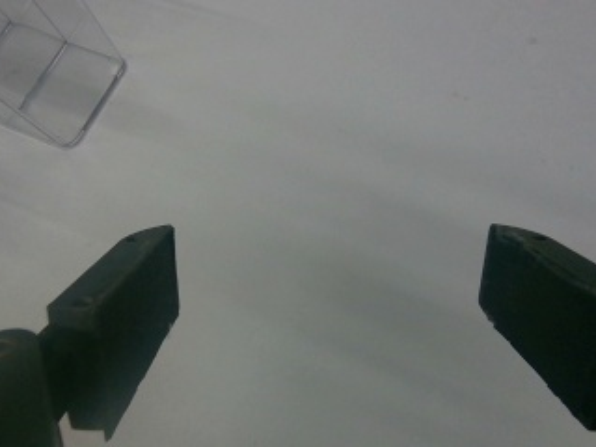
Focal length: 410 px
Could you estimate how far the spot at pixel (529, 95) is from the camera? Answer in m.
about 0.203 meters
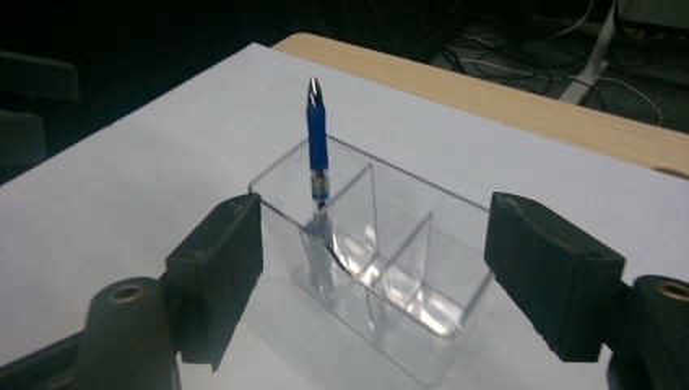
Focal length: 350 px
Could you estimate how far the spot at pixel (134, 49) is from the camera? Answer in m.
about 0.549 meters
